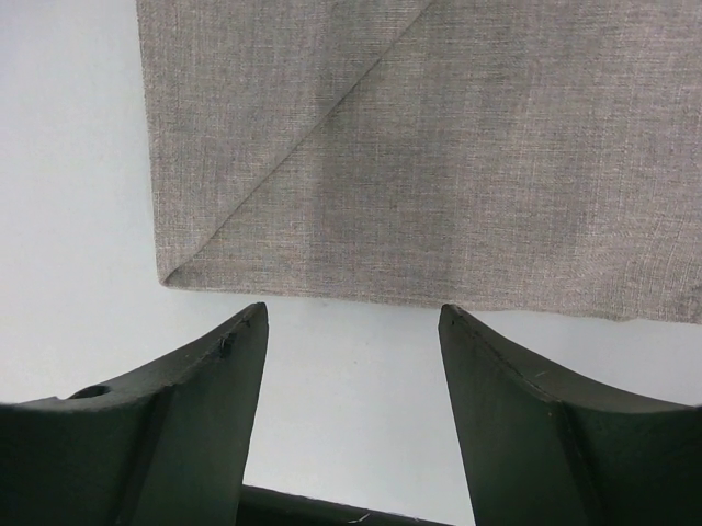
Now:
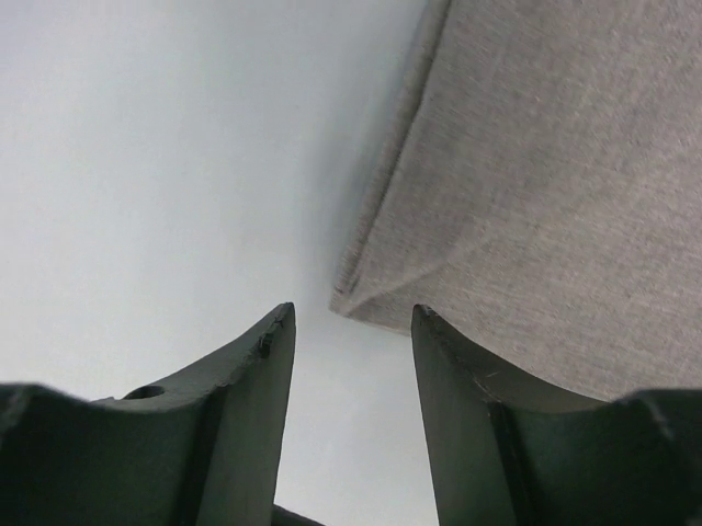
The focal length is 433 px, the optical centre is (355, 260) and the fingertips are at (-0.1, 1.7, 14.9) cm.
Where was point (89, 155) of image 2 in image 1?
out of view
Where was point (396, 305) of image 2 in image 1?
[214, 268]
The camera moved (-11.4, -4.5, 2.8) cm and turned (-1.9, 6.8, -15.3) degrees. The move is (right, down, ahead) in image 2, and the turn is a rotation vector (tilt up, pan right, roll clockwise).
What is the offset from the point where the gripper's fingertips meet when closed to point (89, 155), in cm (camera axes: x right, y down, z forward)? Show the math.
In image 1: out of view, so can't triangulate
Estimated depth ≈ 18.2 cm
Right of the camera = (x − centre x) × depth / focal length = (89 − 355) × 18.2 / 433 = -11.2 cm
Down from the camera = (y − centre y) × depth / focal length = (155 − 260) × 18.2 / 433 = -4.4 cm
Offset = (right, down, depth) − fingertips = (-11.2, -4.4, 18.2) − (-0.1, 1.7, 14.9) = (-11.1, -6.1, 3.3) cm
If I closed now, would that point be between the fingertips? no
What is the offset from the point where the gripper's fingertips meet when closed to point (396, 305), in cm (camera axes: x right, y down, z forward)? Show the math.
In image 1: (214, 268)
Lens distortion: small
Corrected for the turn = (214, 268) rotated by (1.9, -6.8, 15.3) degrees = (160, 207)
Disparity in x = 160 − 396 = -236 px
Pixels from centre = 160 − 355 = -195 px
Depth = (focal length × move right − pixels from centre × move ahead) / disparity = (433 × (-11.4) − (-195) × 2.8) / (-236) = (-4936.2 − (-546)) / (-236) = -4390.2 / (-236) = 18.6 cm
Right of the camera = (x − centre x) × depth / focal length = (396 − 355) × 18.6 / 433 = 1.8 cm
Down from the camera = (y − centre y) × depth / focal length = (305 − 260) × 18.6 / 433 = 1.9 cm
Offset = (right, down, depth) − fingertips = (1.8, 1.9, 18.6) − (-0.1, 1.7, 14.9) = (1.9, 0.2, 3.7) cm
If I closed now, would that point be between the fingertips? no
